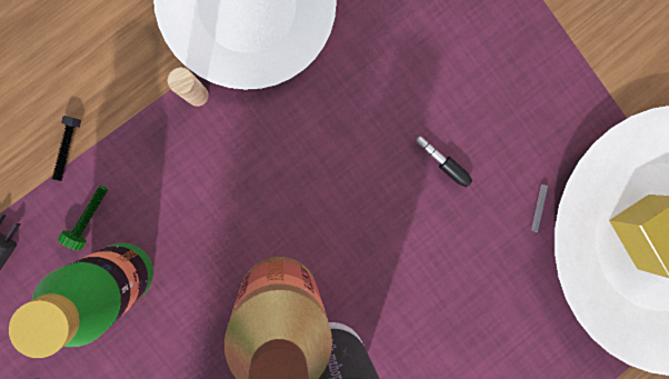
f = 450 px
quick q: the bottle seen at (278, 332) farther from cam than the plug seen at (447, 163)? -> No.
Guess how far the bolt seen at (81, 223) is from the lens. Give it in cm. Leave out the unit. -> 34.1
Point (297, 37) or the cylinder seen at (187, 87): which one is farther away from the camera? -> point (297, 37)
